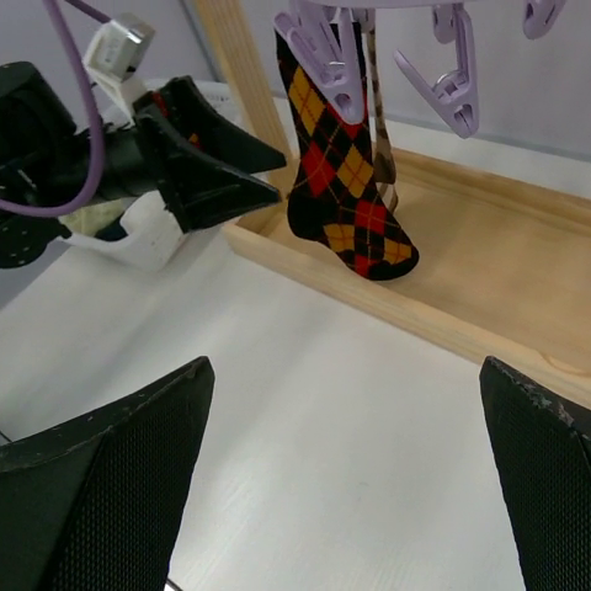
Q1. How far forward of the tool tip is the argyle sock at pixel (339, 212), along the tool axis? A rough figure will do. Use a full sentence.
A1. Projected onto the approach axis, the distance from the fingertips to the argyle sock at pixel (339, 212) comes to 12 inches.

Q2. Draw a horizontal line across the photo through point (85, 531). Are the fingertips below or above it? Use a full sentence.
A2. The fingertips appear above point (85, 531) in the photo.

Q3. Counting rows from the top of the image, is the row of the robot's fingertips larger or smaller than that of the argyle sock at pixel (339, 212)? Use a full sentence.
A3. The row number is larger for the robot's fingertips.

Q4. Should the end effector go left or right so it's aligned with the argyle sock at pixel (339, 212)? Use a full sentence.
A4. Measured against the claw, the argyle sock at pixel (339, 212) lies left.

